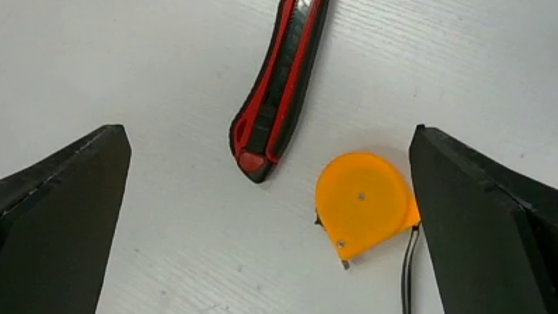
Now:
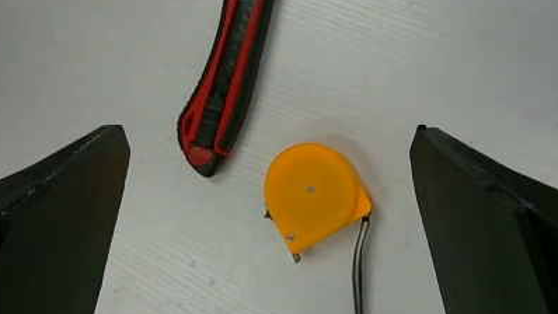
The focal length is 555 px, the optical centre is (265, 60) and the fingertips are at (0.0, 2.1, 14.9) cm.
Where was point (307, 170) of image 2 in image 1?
[358, 178]
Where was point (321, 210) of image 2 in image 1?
[372, 218]
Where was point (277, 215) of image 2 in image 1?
[327, 222]
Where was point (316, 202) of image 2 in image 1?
[366, 210]
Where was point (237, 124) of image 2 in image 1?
[288, 131]
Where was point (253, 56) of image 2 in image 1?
[305, 66]
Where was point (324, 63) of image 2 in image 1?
[375, 75]
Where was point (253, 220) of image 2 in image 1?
[302, 227]
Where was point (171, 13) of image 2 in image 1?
[225, 23]
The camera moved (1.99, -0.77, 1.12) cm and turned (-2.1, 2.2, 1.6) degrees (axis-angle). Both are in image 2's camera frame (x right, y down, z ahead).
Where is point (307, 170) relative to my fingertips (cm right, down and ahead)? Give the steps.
Match in image 1: (358, 178)
Lens distortion: small
Corrected for the turn = (358, 178) rotated by (2.1, -2.2, -1.6) degrees = (339, 154)
Shift in x = 339 - 307 = 32 px
Pixels from centre = 339 - 265 = 74 px
Depth = (focal length × move right - pixels from centre × move ahead) / shift = (555 × 1.99 - 74 × 1.12) / 32 = (1104.45 - 82.88) / 32 = 1021.57 / 32 = 31.9 cm
Right of the camera = (x - centre x) × depth / focal length = (307 - 265) × 31.9 / 555 = 2.4 cm
Down from the camera = (y - centre y) × depth / focal length = (170 - 60) × 31.9 / 555 = 6.3 cm
From the fingertips = (right, down, depth) - fingertips = (2.4, 6.3, 31.9) - (0.0, 2.1, 14.9) = (2.4, 4.2, 17.0) cm
Between the fingers? no
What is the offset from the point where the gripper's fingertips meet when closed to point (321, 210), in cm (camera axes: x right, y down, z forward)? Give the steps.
Match in image 1: (372, 218)
Lens distortion: small
Corrected for the turn = (372, 218) rotated by (2.1, -2.2, -1.6) degrees = (353, 193)
Shift in x = 353 - 321 = 32 px
Pixels from centre = 353 - 265 = 88 px
Depth = (focal length × move right - pixels from centre × move ahead) / shift = (555 × 1.99 - 88 × 1.12) / 32 = (1104.45 - 98.56) / 32 = 1005.89 / 32 = 31.4 cm
Right of the camera = (x - centre x) × depth / focal length = (321 - 265) × 31.4 / 555 = 3.2 cm
Down from the camera = (y - centre y) × depth / focal length = (210 - 60) × 31.4 / 555 = 8.5 cm
From the fingertips = (right, down, depth) - fingertips = (3.2, 8.5, 31.4) - (0.0, 2.1, 14.9) = (3.2, 6.4, 16.5) cm
Between the fingers? no
